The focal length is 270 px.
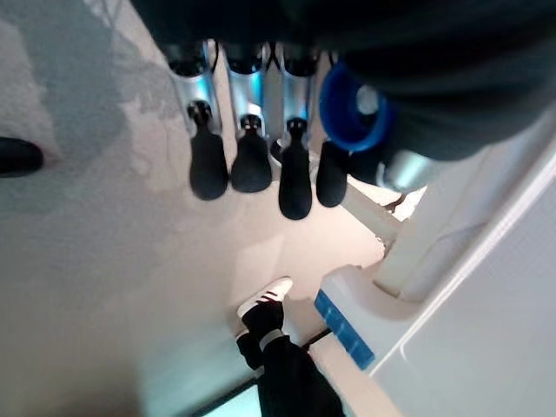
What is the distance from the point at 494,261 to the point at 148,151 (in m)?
0.608

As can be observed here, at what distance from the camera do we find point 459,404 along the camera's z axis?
1.007ft

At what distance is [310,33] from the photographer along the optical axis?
61 millimetres

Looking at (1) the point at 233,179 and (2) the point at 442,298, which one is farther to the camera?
(2) the point at 442,298

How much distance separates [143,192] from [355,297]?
51.5cm

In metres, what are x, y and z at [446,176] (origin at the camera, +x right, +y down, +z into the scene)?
(0.186, -0.051, 0.310)

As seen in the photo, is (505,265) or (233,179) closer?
(233,179)

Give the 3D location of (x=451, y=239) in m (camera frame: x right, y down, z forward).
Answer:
(0.193, 0.020, 0.311)

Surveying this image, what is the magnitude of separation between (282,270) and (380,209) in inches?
28.12

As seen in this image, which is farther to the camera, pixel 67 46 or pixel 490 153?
pixel 67 46

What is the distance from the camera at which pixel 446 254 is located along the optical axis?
12.44 inches

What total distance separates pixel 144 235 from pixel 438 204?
658 mm

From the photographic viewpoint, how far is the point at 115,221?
0.630 metres

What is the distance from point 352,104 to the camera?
0.087 metres

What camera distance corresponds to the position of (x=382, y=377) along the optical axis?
38.1cm

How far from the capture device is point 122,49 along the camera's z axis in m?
0.451

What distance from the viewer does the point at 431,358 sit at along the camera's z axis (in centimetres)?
32.3
